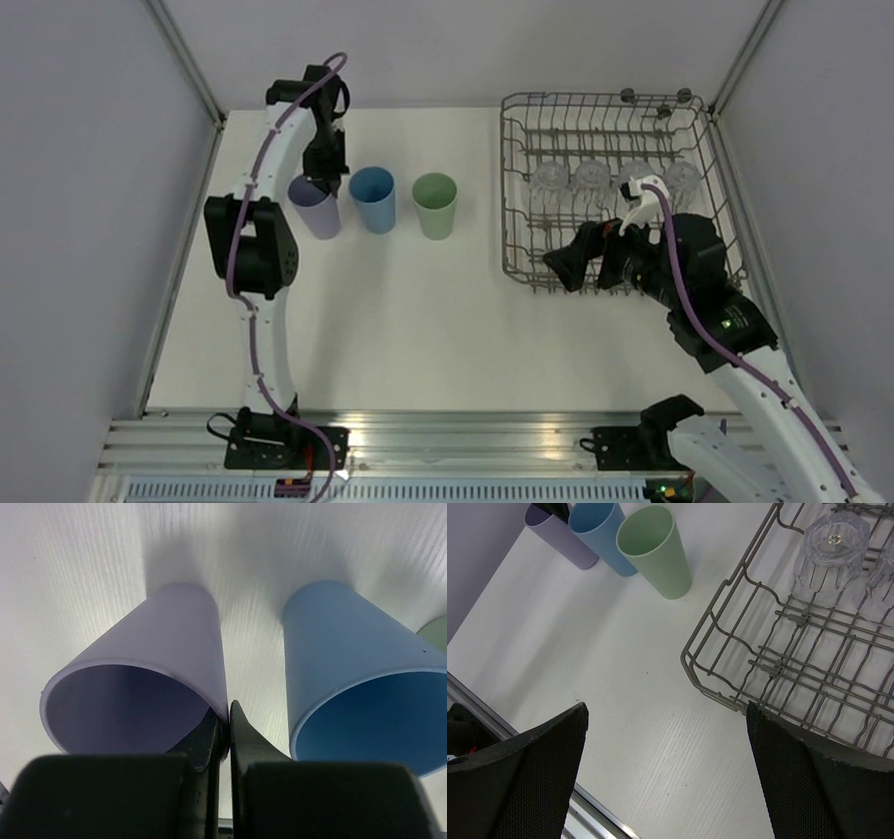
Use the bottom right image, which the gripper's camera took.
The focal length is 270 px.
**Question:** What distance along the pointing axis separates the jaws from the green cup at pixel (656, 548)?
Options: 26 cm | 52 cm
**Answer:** 26 cm

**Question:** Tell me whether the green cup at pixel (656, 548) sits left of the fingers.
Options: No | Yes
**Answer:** Yes

